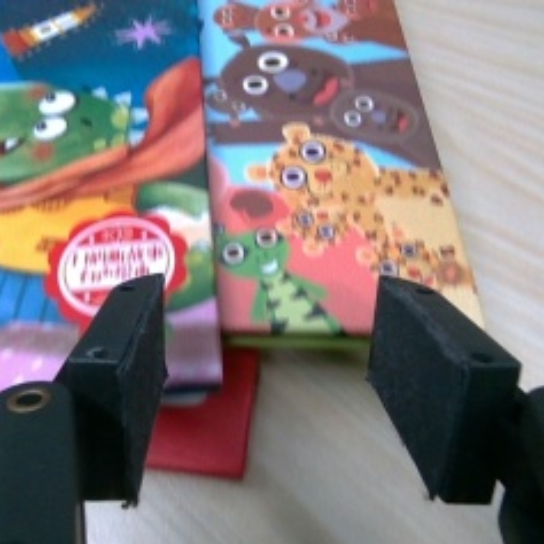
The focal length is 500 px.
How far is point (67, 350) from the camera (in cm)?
10.4
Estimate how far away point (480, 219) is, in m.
0.184
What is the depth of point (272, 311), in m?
0.129
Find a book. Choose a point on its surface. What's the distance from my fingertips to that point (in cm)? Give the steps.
Where the fingertips would meet: pixel (259, 304), depth ≈ 11.2 cm
Book: pixel (329, 191), depth ≈ 15.2 cm
Ahead = object depth - fingertip depth = 15.2 - 11.2 = 4.0 cm
Right of the fingertips ≈ 2.5 cm
Down from the fingertips ≈ -3.2 cm
Straight-line distance = √(ahead² + right² + down²) = √(4.0² + 2.5² + (-3.2)²) = 5.7 cm
